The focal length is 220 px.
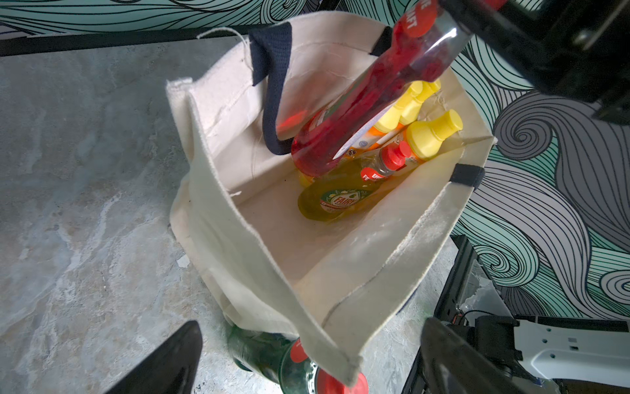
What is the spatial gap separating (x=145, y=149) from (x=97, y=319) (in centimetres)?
20.1

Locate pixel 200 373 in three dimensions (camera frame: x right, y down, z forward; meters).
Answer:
(-0.133, 0.193, 0.265)

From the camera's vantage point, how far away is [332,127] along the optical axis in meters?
0.218

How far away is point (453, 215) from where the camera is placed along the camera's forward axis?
209 millimetres

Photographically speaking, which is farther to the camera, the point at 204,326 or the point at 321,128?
the point at 204,326

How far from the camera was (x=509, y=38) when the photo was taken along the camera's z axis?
0.117m

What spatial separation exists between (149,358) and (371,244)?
0.516ft

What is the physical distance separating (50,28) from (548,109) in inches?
33.58

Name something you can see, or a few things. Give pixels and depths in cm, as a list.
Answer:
- yellow-green Fairy bottle [336, 201]: 34.0 cm

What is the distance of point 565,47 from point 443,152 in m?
0.195

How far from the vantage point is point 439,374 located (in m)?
0.083

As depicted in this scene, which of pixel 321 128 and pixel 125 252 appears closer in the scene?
pixel 321 128

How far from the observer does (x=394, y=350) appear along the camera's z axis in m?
0.413

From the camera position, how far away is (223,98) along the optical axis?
0.413 ft

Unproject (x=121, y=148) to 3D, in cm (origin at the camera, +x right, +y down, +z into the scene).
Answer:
(-25.3, -6.7, 29.5)

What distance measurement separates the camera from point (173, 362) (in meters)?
0.074

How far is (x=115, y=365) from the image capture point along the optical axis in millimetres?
233

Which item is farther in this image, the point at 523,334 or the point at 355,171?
the point at 523,334
